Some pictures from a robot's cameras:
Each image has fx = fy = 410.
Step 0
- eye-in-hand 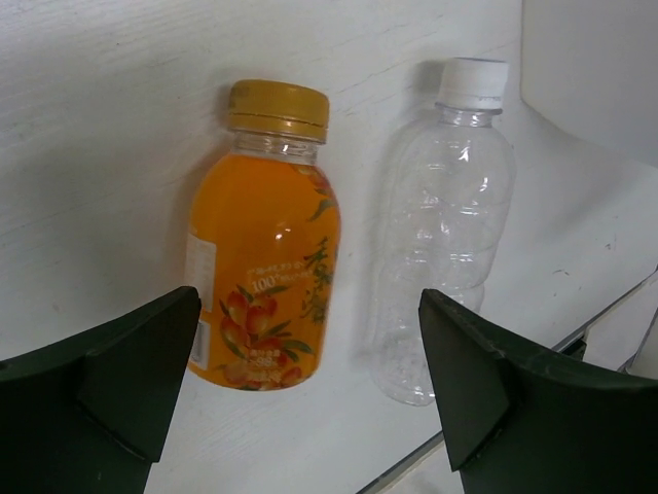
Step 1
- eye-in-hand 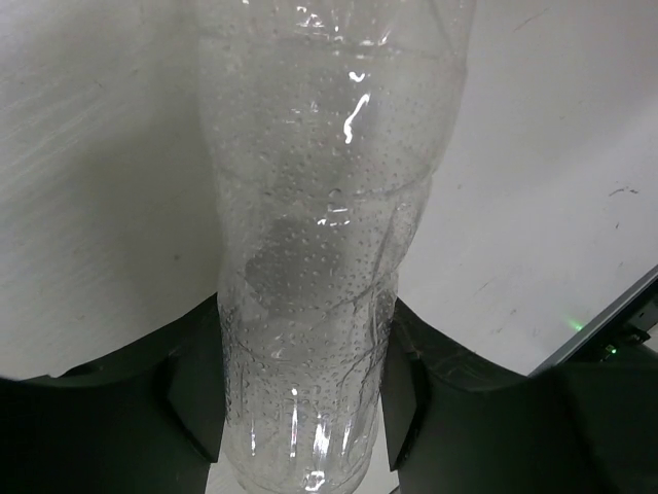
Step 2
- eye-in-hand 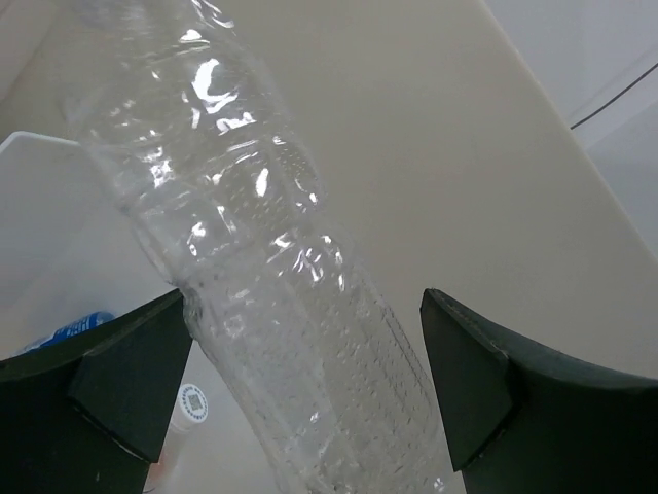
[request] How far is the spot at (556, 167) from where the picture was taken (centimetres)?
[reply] 42.9 cm
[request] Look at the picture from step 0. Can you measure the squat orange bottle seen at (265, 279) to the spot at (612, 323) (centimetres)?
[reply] 62.1 cm
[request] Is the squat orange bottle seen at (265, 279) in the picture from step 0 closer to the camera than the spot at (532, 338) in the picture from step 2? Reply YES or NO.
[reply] YES
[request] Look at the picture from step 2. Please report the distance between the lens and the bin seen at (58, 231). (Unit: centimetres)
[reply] 25.6 cm
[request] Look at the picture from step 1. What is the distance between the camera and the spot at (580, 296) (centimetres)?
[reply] 31.6 cm
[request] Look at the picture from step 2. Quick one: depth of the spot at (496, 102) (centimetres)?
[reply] 41.6 cm
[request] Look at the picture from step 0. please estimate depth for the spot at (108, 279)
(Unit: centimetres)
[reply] 18.3 cm
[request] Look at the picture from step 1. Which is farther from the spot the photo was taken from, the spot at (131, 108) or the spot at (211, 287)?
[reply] The spot at (211, 287)
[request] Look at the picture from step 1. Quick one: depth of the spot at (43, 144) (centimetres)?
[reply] 10.4 cm
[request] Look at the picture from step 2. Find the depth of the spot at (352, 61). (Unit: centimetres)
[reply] 42.7 cm
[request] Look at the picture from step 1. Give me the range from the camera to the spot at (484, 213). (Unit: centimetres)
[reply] 20.5 cm
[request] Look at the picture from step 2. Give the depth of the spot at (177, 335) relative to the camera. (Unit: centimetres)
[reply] 13.3 cm
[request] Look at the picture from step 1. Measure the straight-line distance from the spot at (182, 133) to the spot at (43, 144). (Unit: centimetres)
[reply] 3.5 cm
